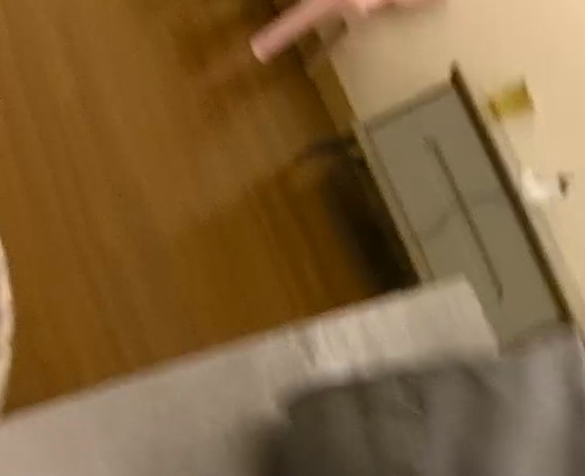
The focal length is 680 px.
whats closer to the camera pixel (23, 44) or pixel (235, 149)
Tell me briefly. It looks like pixel (23, 44) is nearer.
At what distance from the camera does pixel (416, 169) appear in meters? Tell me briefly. Somewhere near 1.70 meters.
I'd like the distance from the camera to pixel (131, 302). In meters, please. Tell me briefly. Somewhere near 1.02 meters.
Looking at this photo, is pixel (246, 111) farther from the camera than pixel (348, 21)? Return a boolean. False
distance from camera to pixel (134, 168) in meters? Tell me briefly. 1.19 meters or so.
